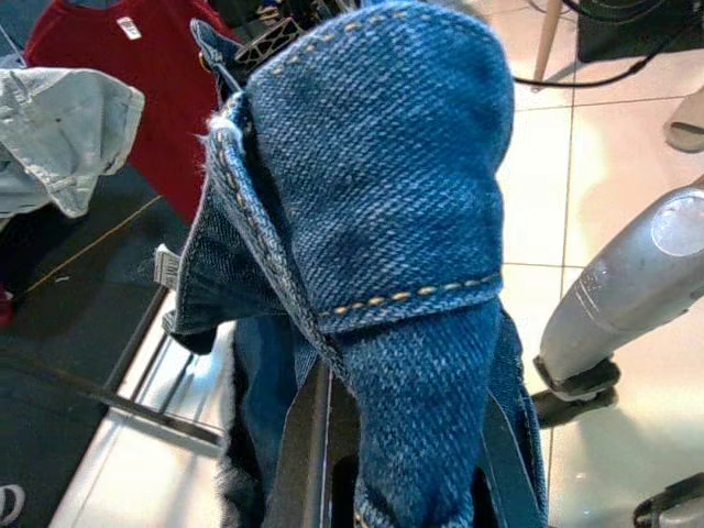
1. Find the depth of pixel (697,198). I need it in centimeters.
35.3
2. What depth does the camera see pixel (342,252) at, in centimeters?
6.1
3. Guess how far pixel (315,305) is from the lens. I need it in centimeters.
6.5
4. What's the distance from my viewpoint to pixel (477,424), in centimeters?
6.1
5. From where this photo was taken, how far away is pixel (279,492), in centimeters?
6.8
